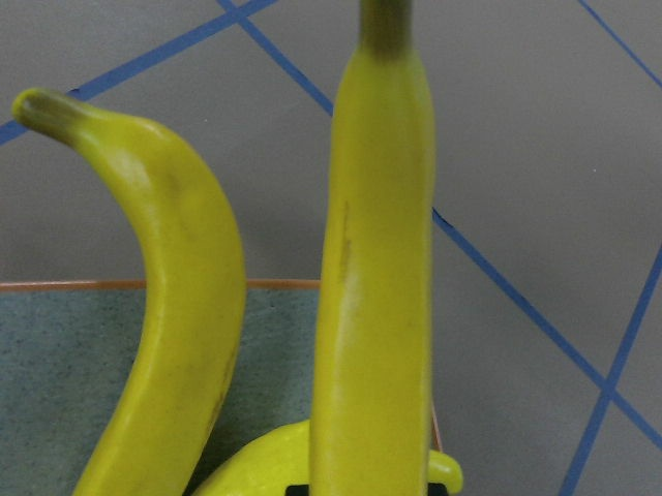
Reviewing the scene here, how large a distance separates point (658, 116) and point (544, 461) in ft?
1.40

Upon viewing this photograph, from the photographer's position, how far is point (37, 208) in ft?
0.85

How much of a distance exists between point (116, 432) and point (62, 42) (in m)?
0.25

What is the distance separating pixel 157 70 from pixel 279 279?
160mm

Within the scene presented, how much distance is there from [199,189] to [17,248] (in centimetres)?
13.1

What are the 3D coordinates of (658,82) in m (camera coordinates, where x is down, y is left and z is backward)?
(-0.199, -0.388, -0.565)

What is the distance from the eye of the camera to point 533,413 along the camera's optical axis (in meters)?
0.33

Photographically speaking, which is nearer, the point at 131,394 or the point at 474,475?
the point at 131,394

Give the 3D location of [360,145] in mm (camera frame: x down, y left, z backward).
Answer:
(-36, -10, -163)

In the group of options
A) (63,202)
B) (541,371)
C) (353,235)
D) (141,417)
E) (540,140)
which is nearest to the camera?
(353,235)

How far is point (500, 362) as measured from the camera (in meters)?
0.34

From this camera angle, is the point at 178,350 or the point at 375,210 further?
the point at 178,350

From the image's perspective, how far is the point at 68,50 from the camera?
0.30 metres

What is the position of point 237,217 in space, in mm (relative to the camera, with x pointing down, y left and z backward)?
(-20, 59, -301)

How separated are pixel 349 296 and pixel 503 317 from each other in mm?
247

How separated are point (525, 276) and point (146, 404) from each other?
0.30 m

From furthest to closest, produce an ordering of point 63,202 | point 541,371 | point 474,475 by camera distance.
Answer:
point 541,371 > point 474,475 > point 63,202

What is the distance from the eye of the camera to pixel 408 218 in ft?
0.50

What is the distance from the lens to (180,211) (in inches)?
7.06

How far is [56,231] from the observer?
259 mm

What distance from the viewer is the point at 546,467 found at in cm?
32.3

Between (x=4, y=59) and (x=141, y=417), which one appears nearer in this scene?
(x=141, y=417)

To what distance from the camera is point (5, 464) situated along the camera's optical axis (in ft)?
0.58
